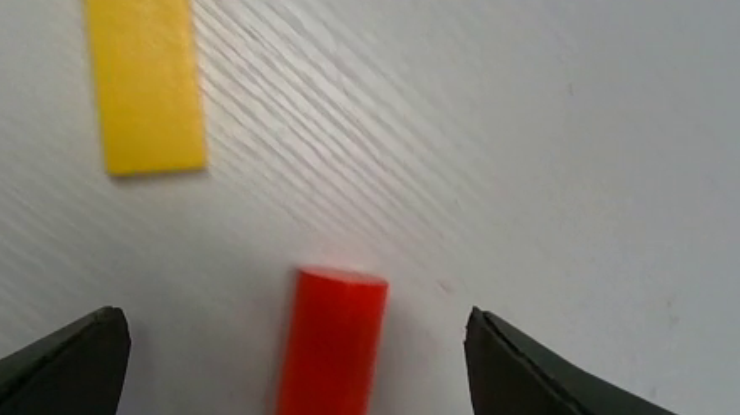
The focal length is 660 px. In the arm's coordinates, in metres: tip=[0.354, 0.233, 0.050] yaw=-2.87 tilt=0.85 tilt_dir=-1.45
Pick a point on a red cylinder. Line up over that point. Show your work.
Red cylinder: pixel (332, 367)
Going straight down, the gripper lands at: (279, 306)
Offset right in the image ≈ 0.012 m
Offset up in the image ≈ -0.014 m
Image right, in the arm's axes = (cos(yaw), sin(yaw)) = (cos(-2.87), sin(-2.87)) = (-0.963, -0.268)
Image up, in the arm's axes = (-sin(yaw), cos(yaw)) = (0.268, -0.963)
Move = offset right × image right + offset up × image up = 0.012 × (-0.963, -0.268) + (-0.014) × (0.268, -0.963) = (-0.015, 0.010) m
Target = tip + move = (0.354, 0.233) + (-0.015, 0.010) = (0.339, 0.243) m
Length of the move = √((-0.015)² + 0.010²) = 0.018 m
Already lined up (within 0.02 m)? 0.018 < 0.02, so yes
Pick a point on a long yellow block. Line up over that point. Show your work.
Long yellow block: pixel (135, 14)
Going straight down, the gripper lands at: (279, 306)
Offset right in the image ≈ -0.038 m
Offset up in the image ≈ 0.074 m
Image right, in the arm's axes = (cos(yaw), sin(yaw)) = (cos(-2.87), sin(-2.87)) = (-0.963, -0.268)
Image up, in the arm's axes = (-sin(yaw), cos(yaw)) = (0.268, -0.963)
Move = offset right × image right + offset up × image up = -0.038 × (-0.963, -0.268) + 0.074 × (0.268, -0.963) = (0.056, -0.061) m
Target = tip + move = (0.354, 0.233) + (0.056, -0.061) = (0.410, 0.172) m
Length of the move = √(0.056² + (-0.061)²) = 0.083 m
Already lined up (within 0.02 m)? 0.083 ≥ 0.02, so no
